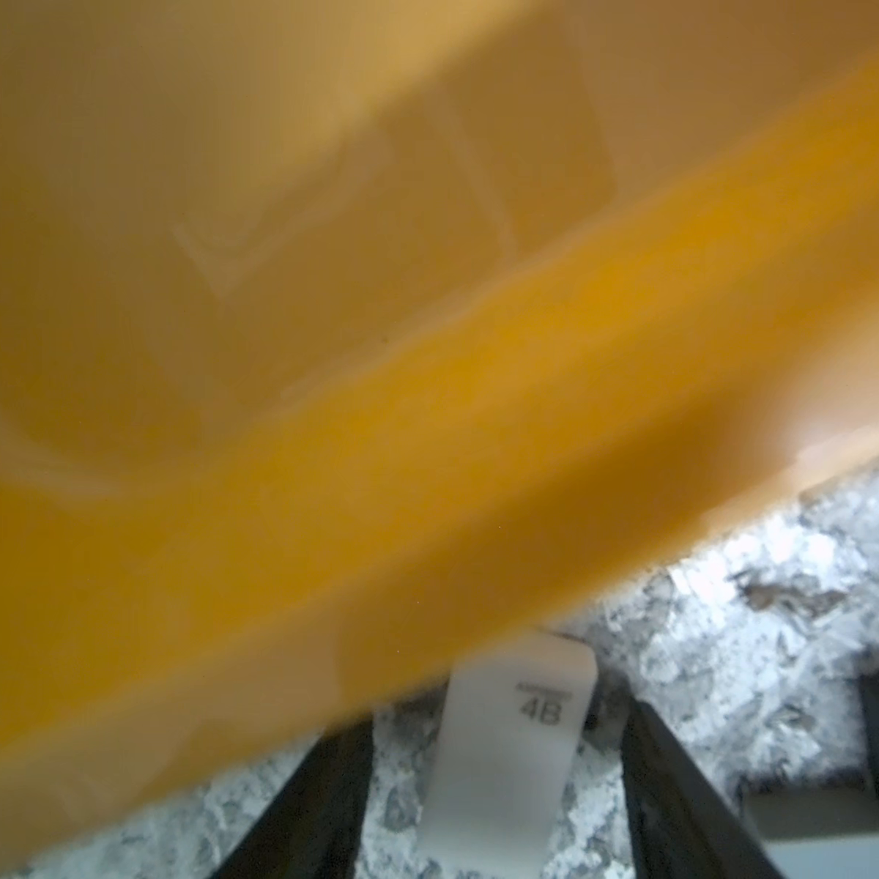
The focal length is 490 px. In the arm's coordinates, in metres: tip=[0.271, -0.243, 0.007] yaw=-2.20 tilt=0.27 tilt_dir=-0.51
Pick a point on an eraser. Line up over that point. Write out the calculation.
Eraser: pixel (491, 777)
Going straight down, the gripper lands at: (487, 726)
Error right in the image ≈ 0.001 m
Error up in the image ≈ -0.003 m
Image right, in the arm's axes = (cos(yaw), sin(yaw)) = (cos(-2.20), sin(-2.20)) = (-0.589, -0.808)
Image up, in the arm's axes = (-sin(yaw), cos(yaw)) = (0.808, -0.589)
Move = error right * image right + error up * image up = 0.001 * (-0.589, -0.808) + (-0.003) * (0.808, -0.589) = (-0.003, 0.001) m
Target = tip + move = (0.271, -0.243) + (-0.003, 0.001) = (0.268, -0.242) m
Distance to move = sqrt((-0.003)^2 + 0.001^2) = 0.003 m
Lined up to begin with (within 0.02 m)? 0.003 < 0.02, so yes
